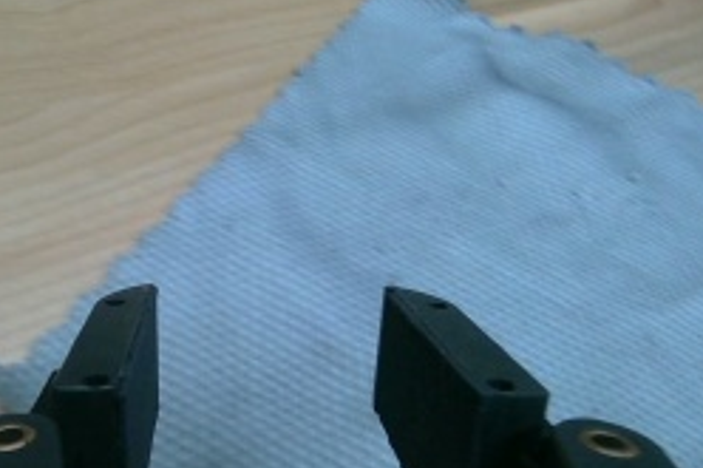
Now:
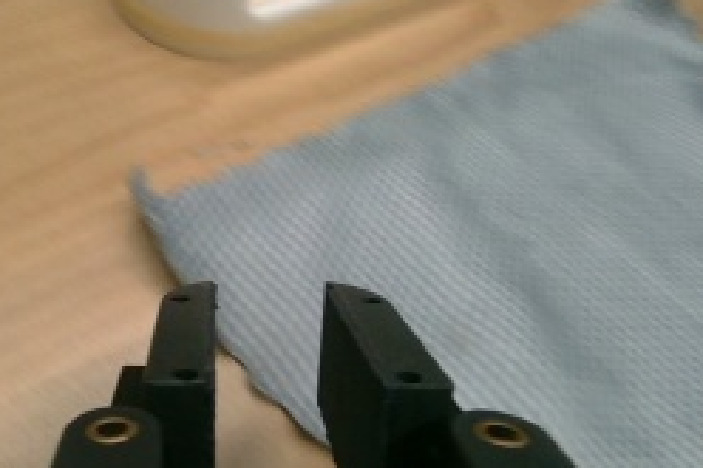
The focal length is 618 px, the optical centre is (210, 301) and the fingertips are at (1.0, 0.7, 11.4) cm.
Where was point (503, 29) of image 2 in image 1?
[665, 11]
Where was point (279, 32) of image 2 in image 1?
out of view
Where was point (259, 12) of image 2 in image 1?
out of view
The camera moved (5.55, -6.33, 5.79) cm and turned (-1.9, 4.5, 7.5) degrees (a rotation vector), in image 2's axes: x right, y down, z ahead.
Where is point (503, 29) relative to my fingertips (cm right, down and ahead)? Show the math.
Same point in image 1: (665, 11)
Lens distortion: small
With the camera's turn undone = (665, 11) rotated by (1.9, -4.5, -7.5) degrees = (561, -51)
Shift in y = -51 - 29 = -80 px
Pixels from centre = -51 - 301 = -352 px
Depth = (focal length * move down - pixels from centre * move ahead) / shift = (618 * (-6.33) - (-352) * 5.79) / (-80) = (-3911.94 - (-2038.08)) / (-80) = -1873.86 / (-80) = 23.4 cm
Right of the camera = (x - centre x) * depth / focal length = (503 - 210) * 23.4 / 618 = 11.1 cm
Down from the camera = (y - centre y) * depth / focal length = (29 - 301) * 23.4 / 618 = -10.3 cm
Offset = (right, down, depth) - fingertips = (11.1, -10.3, 23.4) - (1.0, 0.7, 11.4) = (10.1, -11.0, 12.0) cm
Is that point where the fingertips would close? no
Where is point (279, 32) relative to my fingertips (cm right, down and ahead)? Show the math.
Same point in image 1: out of view, so can't triangulate
Depth by eye ~ 19.1 cm
Right of the camera = (x - centre x) * depth / focal length = (279 - 210) * 19.1 / 618 = 2.1 cm
Down from the camera = (y - centre y) * depth / focal length = (32 - 301) * 19.1 / 618 = -8.3 cm
Offset = (right, down, depth) - fingertips = (2.1, -8.3, 19.1) - (1.0, 0.7, 11.4) = (1.1, -9.0, 7.7) cm
Is that point where the fingertips would close? no
